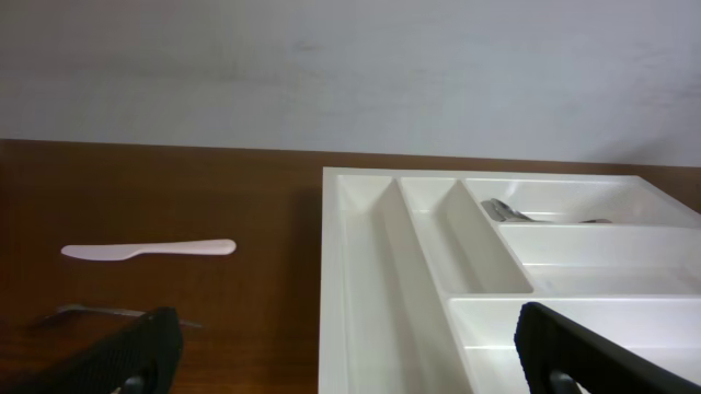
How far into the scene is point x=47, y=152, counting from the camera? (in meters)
0.550 meters

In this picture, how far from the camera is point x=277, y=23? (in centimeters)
52.5 centimeters

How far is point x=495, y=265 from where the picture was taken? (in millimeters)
342 millimeters

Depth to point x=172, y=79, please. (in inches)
21.8 inches

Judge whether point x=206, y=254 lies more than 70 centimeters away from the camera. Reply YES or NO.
NO

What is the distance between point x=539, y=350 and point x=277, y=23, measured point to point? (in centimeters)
55.3 centimeters

